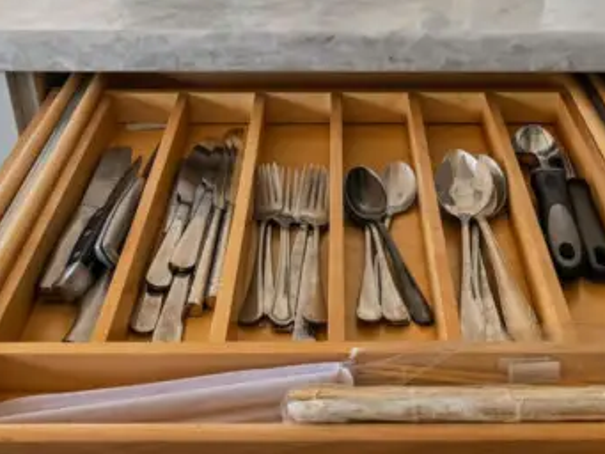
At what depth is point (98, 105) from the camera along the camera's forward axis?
861 millimetres

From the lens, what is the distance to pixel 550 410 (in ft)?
1.63

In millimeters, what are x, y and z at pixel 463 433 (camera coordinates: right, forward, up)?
(90, 484, -115)

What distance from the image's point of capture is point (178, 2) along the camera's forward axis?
845 mm

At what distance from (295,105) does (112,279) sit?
0.32 meters

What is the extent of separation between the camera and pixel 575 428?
485mm

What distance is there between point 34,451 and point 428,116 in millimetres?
555

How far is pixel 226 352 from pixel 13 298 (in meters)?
0.17

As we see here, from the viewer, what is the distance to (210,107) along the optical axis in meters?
0.90

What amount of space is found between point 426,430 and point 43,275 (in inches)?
13.8

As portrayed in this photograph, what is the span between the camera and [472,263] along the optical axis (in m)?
0.70

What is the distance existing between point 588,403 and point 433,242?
0.22 metres

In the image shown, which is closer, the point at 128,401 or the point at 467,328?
the point at 128,401

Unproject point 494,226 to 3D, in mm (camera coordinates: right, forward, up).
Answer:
(169, 753, 1)

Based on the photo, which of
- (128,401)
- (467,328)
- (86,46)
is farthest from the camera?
(86,46)

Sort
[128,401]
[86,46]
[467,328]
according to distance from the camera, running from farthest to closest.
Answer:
[86,46] > [467,328] > [128,401]

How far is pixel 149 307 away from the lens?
671 millimetres

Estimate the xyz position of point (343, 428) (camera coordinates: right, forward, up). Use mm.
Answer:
(23, 488, -113)

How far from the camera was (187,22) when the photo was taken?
0.80 m

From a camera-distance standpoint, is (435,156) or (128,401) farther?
(435,156)

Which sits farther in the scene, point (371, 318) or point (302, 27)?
point (302, 27)

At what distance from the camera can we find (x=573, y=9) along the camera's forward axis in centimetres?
82

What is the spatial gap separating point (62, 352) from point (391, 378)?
22 centimetres
